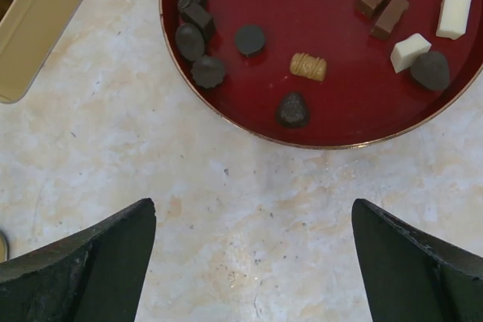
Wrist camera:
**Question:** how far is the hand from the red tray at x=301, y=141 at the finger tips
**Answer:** approximately 15.8 cm

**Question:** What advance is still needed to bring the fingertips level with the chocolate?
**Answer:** approximately 20.5 cm

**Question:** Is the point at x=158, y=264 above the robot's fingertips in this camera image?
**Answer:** no

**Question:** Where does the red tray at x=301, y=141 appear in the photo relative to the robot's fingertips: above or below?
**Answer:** above

